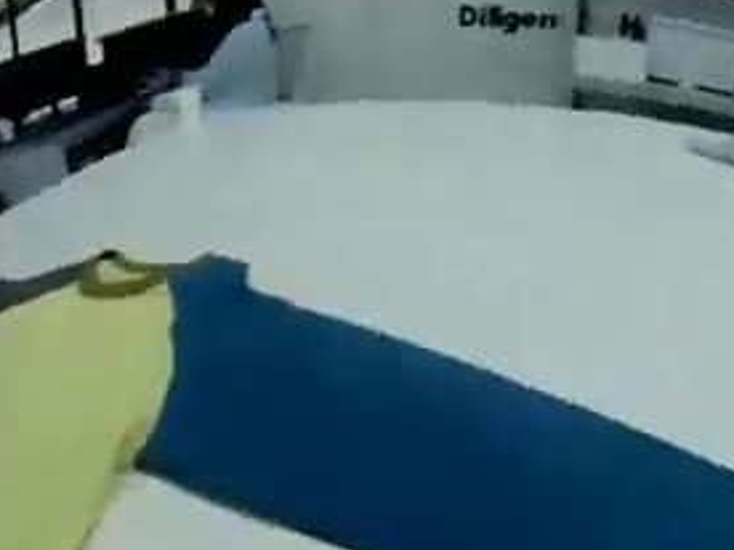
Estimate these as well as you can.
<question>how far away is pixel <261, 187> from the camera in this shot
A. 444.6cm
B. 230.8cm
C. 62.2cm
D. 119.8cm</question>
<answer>C</answer>
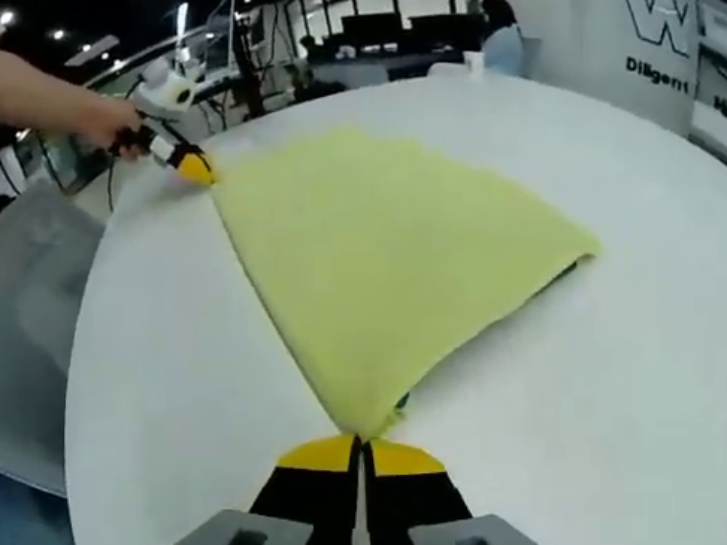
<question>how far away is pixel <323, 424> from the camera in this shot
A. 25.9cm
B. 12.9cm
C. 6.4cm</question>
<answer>B</answer>
